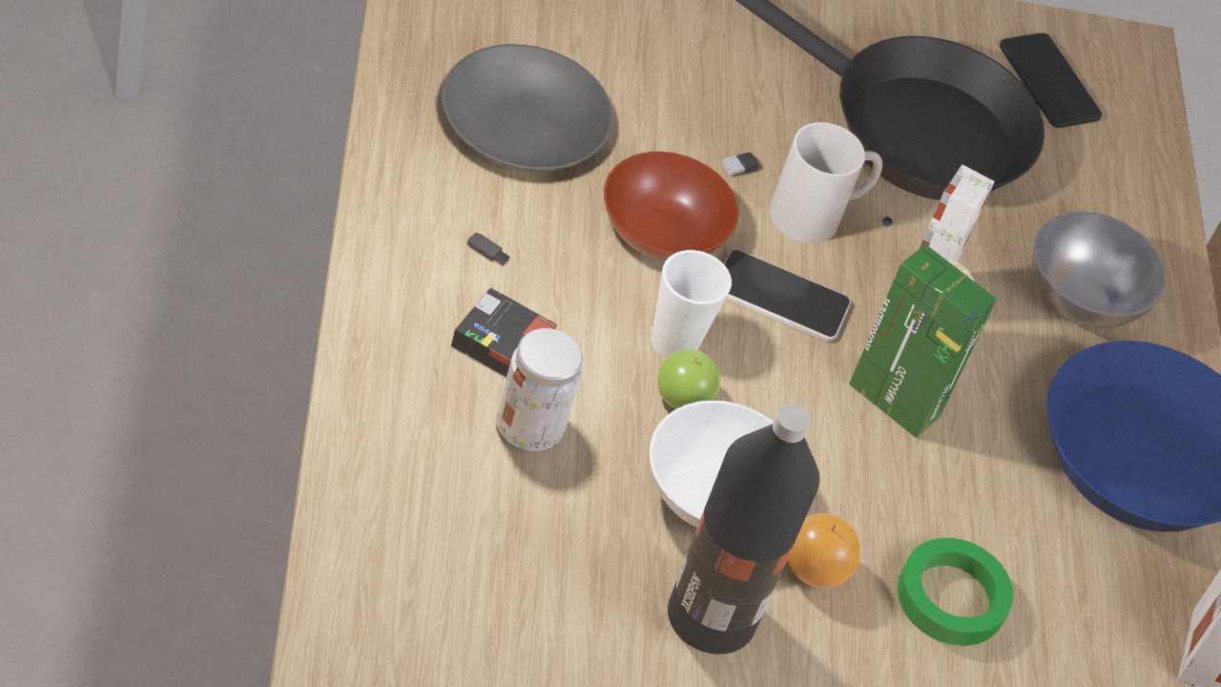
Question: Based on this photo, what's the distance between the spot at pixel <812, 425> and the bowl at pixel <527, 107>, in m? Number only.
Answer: 0.50

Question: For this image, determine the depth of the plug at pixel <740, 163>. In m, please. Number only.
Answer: 2.84

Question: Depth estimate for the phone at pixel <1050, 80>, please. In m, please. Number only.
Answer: 3.04

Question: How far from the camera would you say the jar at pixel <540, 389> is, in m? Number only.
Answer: 2.47

